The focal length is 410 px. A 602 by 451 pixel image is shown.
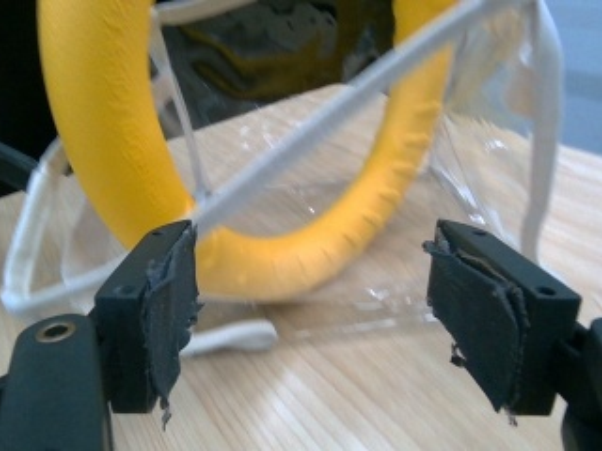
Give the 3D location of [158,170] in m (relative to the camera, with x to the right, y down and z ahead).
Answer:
(-0.063, -0.025, 0.178)

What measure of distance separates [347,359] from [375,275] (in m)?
0.075

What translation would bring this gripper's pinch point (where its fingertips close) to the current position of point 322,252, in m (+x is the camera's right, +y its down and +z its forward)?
(0.012, 0.012, 0.166)

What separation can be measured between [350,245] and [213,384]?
13.0 cm

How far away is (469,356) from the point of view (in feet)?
0.295

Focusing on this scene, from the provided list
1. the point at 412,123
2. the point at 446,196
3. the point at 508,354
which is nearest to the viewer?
the point at 508,354

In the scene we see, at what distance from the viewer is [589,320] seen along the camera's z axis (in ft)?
0.856

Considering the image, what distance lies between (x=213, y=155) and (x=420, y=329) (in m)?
0.321

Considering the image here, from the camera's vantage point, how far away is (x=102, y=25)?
151mm

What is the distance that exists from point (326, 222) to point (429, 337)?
0.333ft

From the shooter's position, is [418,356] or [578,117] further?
[578,117]

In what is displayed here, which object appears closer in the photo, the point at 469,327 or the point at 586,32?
the point at 469,327

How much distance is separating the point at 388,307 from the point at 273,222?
131 millimetres

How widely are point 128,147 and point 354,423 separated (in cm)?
17.7

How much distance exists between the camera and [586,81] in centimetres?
134.2

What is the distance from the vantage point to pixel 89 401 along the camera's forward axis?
0.051 meters

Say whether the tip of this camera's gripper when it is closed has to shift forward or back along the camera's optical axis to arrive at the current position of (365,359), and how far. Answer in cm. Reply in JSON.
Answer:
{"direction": "forward", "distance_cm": 13.5}

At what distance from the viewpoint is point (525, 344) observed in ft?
0.240

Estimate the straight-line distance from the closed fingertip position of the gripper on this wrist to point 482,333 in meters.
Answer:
0.047

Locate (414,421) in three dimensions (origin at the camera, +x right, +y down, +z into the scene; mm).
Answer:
(59, 102, 215)

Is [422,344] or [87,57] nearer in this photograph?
[87,57]

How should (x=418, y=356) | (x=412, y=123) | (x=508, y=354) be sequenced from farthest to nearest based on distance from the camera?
(x=412, y=123)
(x=418, y=356)
(x=508, y=354)

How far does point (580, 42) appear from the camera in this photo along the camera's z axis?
1.310 meters

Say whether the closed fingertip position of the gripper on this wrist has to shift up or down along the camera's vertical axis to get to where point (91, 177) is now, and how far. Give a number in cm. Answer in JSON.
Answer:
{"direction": "up", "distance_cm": 2.7}

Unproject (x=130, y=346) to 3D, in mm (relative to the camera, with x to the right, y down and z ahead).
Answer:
(-30, 22, 71)

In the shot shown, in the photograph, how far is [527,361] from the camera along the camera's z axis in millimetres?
74

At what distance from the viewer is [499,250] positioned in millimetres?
86
